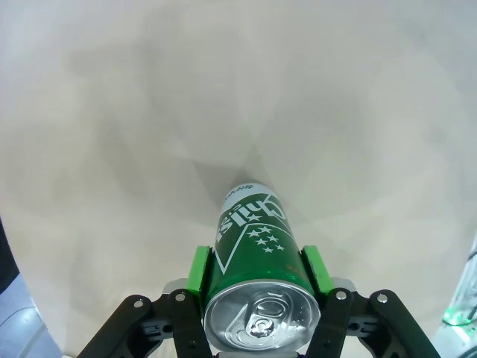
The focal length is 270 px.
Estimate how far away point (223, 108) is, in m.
0.209
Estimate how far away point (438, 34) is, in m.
0.181
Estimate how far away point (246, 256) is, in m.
0.114
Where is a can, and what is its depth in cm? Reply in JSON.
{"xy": [262, 309], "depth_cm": 10.2}
